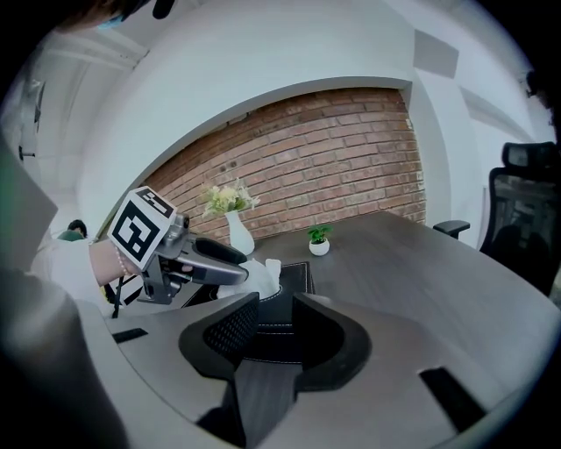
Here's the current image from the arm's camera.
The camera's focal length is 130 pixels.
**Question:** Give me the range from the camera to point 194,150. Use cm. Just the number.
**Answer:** 65.9

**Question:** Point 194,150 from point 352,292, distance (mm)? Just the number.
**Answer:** 996

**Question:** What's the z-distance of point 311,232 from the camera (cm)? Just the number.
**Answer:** 40.0

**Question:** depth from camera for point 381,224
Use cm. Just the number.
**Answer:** 45.8

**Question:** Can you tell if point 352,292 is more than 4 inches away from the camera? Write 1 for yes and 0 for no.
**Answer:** 1

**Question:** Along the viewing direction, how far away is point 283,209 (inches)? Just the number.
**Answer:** 27.4

